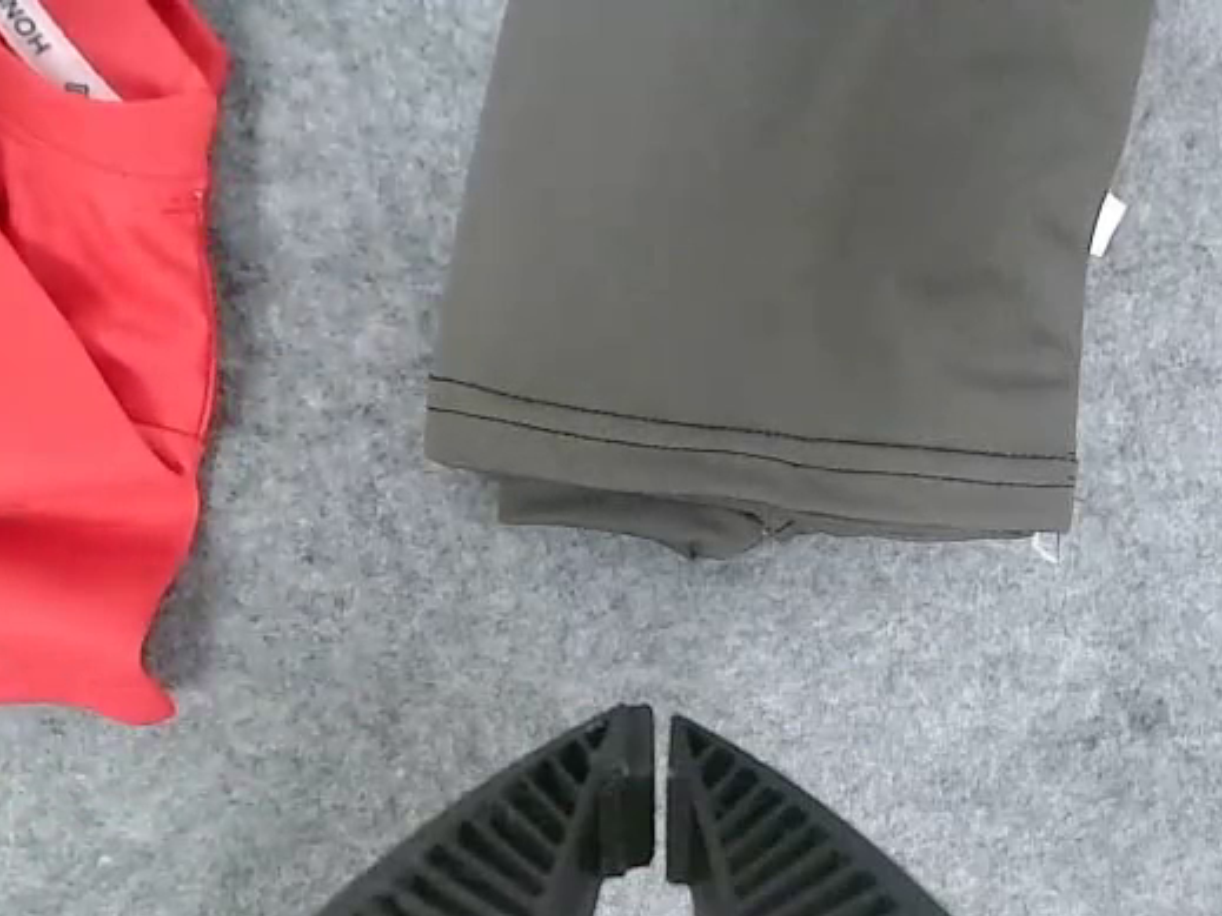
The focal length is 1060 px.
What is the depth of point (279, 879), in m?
0.27
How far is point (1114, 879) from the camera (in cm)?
32.2
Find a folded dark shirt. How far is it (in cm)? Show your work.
Pixel: (778, 236)
Edge pixels: (450, 279), (1084, 279)
Span in pixels = 1084 − 450 = 634 px
Physical span ≈ 14.8 cm
Distance = focal length × physical span ÷ span in pixels = 1060 × 14.8 ÷ 634 = 24.7 cm
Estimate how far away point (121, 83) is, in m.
0.22
